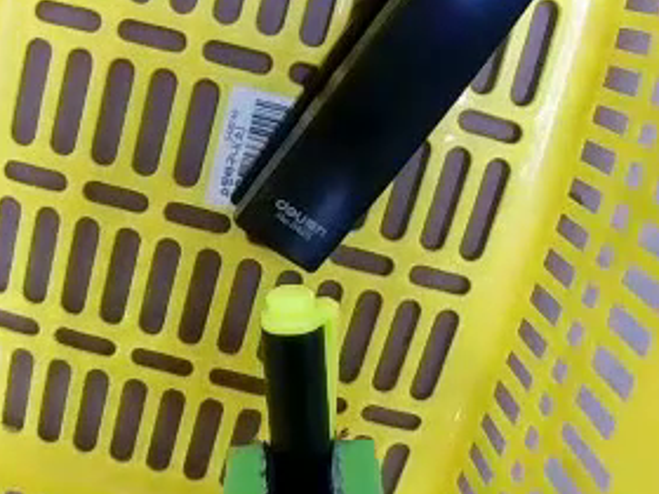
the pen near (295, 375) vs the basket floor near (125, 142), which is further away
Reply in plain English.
Out of the pen near (295, 375) and the basket floor near (125, 142), the one further from the camera is the basket floor.
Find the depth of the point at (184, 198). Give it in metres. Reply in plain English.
The point at (184, 198) lies at roughly 0.270 metres from the camera.
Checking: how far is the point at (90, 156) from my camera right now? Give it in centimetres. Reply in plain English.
The point at (90, 156) sits 26.4 centimetres from the camera.
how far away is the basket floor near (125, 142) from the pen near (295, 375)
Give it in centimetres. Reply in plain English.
The straight-line distance between the pen near (295, 375) and the basket floor near (125, 142) is 14.7 centimetres.
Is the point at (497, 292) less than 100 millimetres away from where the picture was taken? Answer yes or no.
No.
